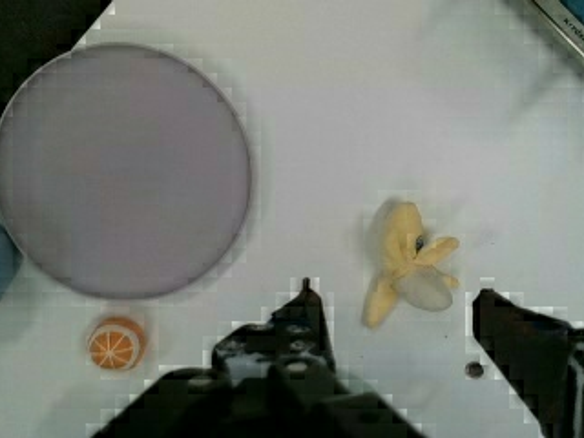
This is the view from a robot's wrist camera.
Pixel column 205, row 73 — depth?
55.3 centimetres

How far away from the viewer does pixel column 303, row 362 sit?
11.4 centimetres

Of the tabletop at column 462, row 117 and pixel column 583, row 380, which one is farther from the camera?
the tabletop at column 462, row 117

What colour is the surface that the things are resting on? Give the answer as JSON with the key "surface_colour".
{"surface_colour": "white"}

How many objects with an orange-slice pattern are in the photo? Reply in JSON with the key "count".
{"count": 1}

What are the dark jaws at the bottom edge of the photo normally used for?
Gripping and picking things up

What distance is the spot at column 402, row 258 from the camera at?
54.8 centimetres

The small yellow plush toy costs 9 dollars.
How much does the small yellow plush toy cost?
9 dollars

